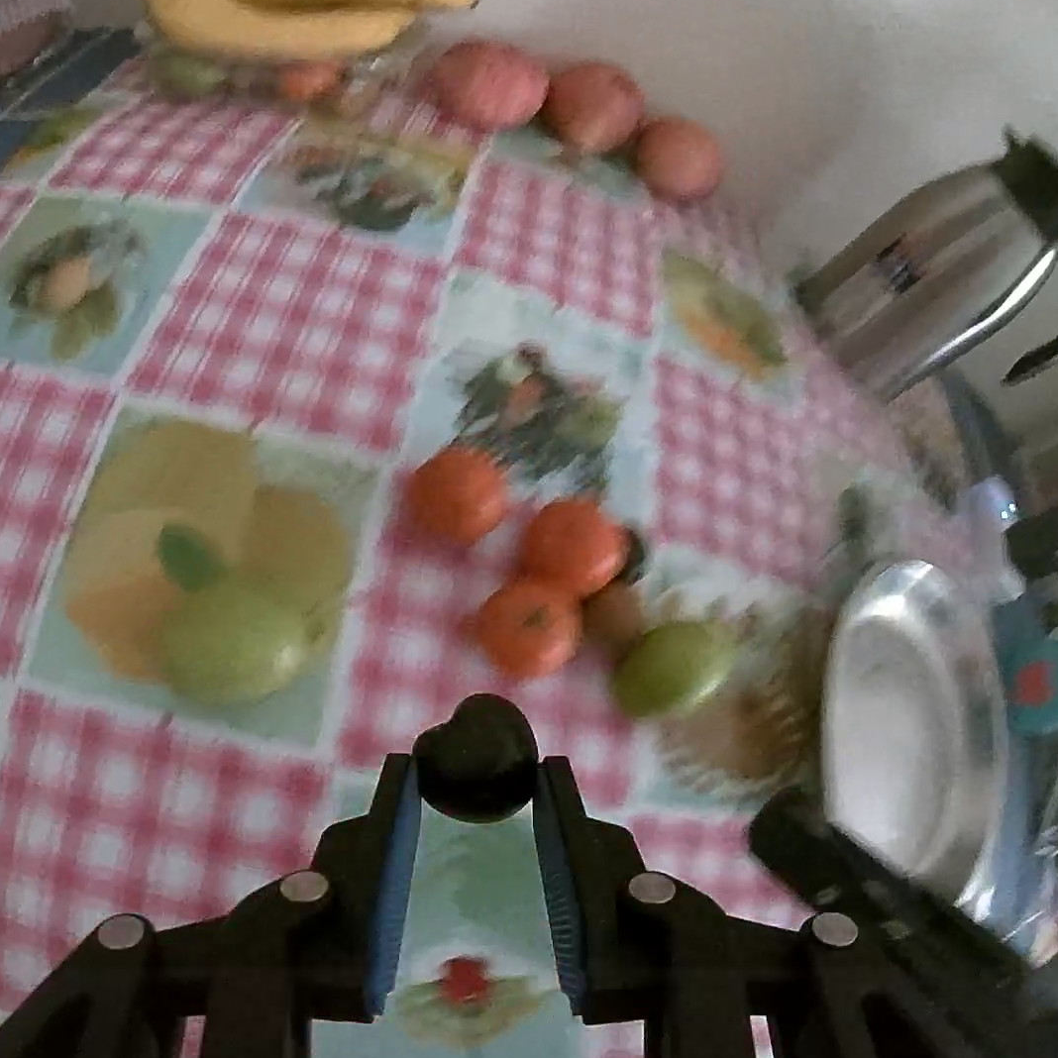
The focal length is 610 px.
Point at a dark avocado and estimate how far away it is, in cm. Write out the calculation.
Position in the image: (476, 757)
Edge pixels: (430, 806), (529, 724)
Span in pixels = sqrt((529 - 430)**2 + (806 - 724)**2) = 129 px
Real span ~ 2.7 cm
Distance from the camera = focal length * real span / span in pixels = 610 * 2.7 / 129 = 12.8 cm
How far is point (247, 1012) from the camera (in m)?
0.052
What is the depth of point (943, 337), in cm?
32.5
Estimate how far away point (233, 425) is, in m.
0.227
